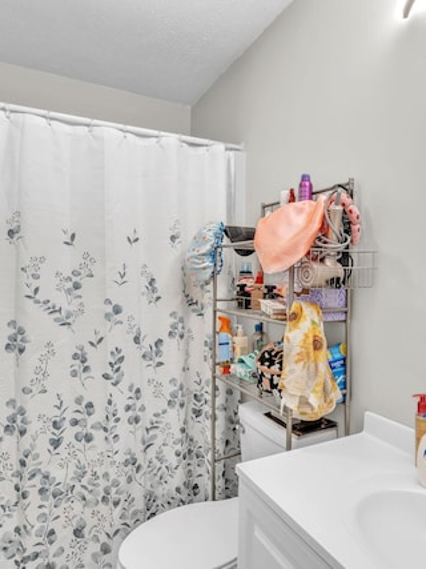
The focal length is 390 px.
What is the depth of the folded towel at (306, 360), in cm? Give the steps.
Opposite edges: (292, 302), (320, 418)
True size ≈ 34.5 cm
Size in pixels = √((320 - 292)² + (418 - 302)²) = 119 px
Depth = focal length × true size / size in pixels = 390 × 34.5 / 119 = 113.1 cm
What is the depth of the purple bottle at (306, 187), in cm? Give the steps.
Opposite edges: (306, 173), (304, 200)
True size ≈ 9.3 cm
Size in pixels = √((306 - 304)² + (200 - 173)²) = 27 px
Depth = focal length × true size / size in pixels = 390 × 9.3 / 27 = 134.3 cm
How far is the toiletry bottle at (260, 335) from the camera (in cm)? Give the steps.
Opposite edges: (257, 323), (258, 352)
True size ≈ 13.0 cm
Size in pixels = √((258 - 257)² + (352 - 323)²) = 29 px
Depth = focal length × true size / size in pixels = 390 × 13.0 / 29 = 174.8 cm
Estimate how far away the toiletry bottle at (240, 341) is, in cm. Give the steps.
Opposite edges: (239, 324), (240, 357)
True size ≈ 14.2 cm
Size in pixels = √((240 - 239)² + (357 - 324)²) = 33 px
Depth = focal length × true size / size in pixels = 390 × 14.2 / 33 = 167.8 cm
